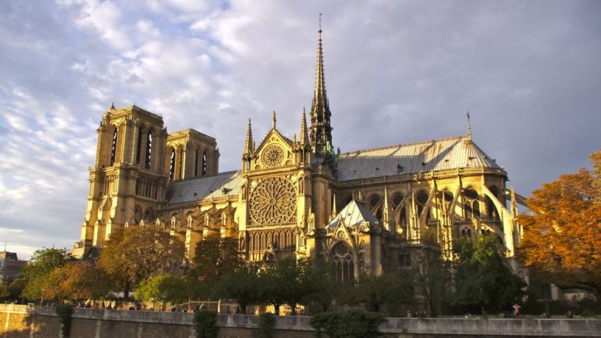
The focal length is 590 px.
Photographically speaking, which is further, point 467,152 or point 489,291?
point 467,152

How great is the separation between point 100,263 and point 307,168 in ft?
77.7

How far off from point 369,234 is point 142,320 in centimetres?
1802

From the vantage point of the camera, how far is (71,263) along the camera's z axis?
63.8m

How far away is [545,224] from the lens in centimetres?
4128

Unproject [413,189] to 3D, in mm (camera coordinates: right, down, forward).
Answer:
(12929, 2367, 67250)

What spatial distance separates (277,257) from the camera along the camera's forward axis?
62.5 metres

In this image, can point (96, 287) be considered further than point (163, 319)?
Yes

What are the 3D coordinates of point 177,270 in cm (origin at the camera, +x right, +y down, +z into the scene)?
(-1212, 1004, 5794)

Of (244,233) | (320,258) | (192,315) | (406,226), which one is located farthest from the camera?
(244,233)

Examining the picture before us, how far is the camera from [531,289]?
43.2 m

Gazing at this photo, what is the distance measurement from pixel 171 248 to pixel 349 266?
2068 centimetres

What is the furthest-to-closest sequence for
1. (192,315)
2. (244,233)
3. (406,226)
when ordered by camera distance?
1. (244,233)
2. (406,226)
3. (192,315)

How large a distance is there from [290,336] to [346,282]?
12187mm

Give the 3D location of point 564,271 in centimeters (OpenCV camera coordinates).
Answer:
(1720, 669, 3831)

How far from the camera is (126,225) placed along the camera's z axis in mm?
75188

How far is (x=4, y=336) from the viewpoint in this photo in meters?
52.5

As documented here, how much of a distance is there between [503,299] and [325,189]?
96.6ft

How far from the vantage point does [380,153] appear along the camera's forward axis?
7488 cm

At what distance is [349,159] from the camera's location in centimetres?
7675

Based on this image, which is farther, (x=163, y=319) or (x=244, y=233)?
(x=244, y=233)

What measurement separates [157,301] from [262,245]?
17.5 metres

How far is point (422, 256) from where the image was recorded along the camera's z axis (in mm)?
46312
